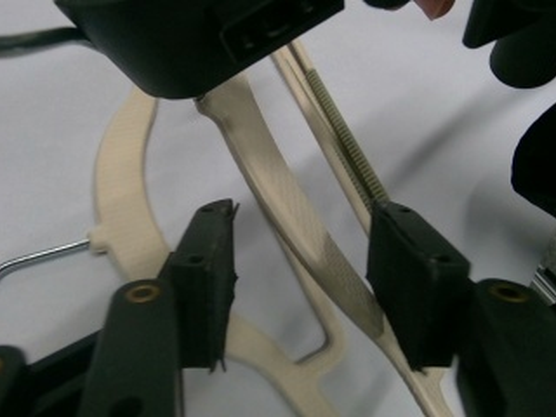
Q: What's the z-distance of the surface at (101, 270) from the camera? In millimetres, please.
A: 130 millimetres
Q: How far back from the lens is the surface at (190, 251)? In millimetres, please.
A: 78 millimetres
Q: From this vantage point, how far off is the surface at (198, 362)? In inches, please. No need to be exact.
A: 3 inches
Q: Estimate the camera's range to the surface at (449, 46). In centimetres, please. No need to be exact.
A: 30 centimetres
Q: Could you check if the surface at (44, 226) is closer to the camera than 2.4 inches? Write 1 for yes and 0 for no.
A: 0
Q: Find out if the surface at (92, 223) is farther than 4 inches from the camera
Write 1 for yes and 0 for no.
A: 1
